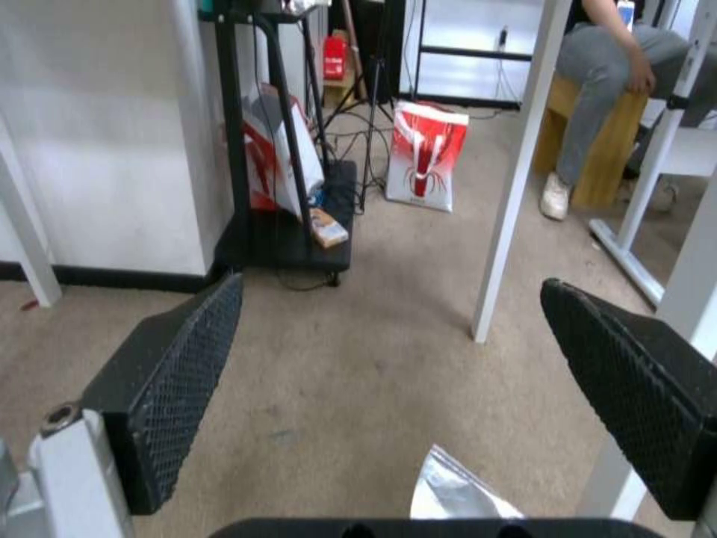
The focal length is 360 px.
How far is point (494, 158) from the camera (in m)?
2.106
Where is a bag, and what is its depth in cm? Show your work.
Location: (429, 133)
Endpoints: (391, 149), (455, 161)
Span in pixels = sqrt((455 - 391)^2 + (161 - 149)^2) = 65 px
True span: about 26.2 cm
Depth = focal length * true span / span in pixels = 360 * 26.2 / 65 = 145.1 cm
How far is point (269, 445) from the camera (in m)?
0.776
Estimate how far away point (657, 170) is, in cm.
122.7
